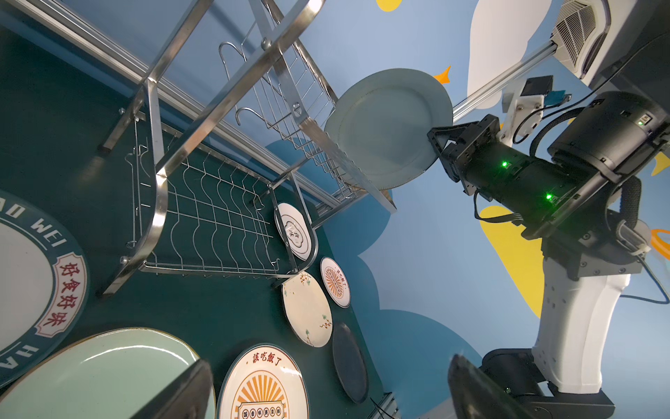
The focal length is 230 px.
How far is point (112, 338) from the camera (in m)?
0.259
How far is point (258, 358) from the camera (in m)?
0.408
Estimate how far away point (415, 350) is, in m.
0.779
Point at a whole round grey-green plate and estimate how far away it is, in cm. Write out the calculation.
Position in the image: (389, 109)
Endpoints: (358, 81), (433, 162)
Size in the image = √((433 − 358)² + (162 − 81)²) = 110 px
Actual size ≈ 16.8 cm
Distance = focal length × actual size ÷ size in the image = 230 × 16.8 ÷ 110 = 35.1 cm
